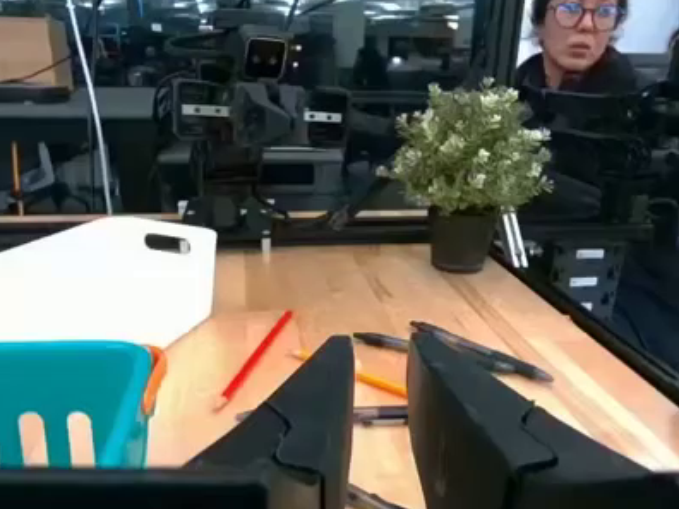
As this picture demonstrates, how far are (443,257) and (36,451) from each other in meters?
0.512

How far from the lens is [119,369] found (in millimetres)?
311

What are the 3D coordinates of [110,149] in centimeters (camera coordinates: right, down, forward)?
(-47.8, -21.8, 115.1)

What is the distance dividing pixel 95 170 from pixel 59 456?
0.966 meters

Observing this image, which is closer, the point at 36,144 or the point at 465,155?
the point at 465,155

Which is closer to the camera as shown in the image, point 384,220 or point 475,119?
point 475,119

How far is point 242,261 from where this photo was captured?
2.412 feet

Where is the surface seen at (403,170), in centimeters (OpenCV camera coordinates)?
(7.6, -10.0, 66.7)

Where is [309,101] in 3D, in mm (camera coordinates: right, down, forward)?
(-32, -163, 597)

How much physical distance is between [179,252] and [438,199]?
29.5 centimetres

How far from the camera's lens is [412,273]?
0.714 m

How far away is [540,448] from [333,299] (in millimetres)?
571

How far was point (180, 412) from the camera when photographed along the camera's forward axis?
0.423 metres

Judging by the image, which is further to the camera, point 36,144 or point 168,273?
point 36,144

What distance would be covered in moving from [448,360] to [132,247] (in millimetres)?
534

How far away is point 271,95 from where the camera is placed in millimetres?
558

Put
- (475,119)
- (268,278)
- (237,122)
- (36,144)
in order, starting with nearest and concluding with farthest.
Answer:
1. (237,122)
2. (475,119)
3. (268,278)
4. (36,144)

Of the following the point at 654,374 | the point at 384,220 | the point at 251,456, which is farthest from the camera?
the point at 384,220

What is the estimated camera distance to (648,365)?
1.600 ft

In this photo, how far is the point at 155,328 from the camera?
0.510 m

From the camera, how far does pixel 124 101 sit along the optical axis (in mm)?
1248

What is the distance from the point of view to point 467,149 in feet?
2.035

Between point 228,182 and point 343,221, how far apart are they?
0.623ft
